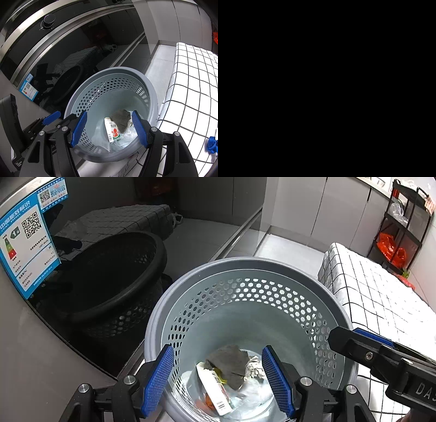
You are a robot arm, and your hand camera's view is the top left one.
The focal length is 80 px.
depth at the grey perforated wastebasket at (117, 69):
24.9cm
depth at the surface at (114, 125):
36.5cm
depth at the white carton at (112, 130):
34.2cm
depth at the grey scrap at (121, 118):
37.4cm
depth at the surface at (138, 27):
48.1cm
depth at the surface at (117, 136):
32.6cm
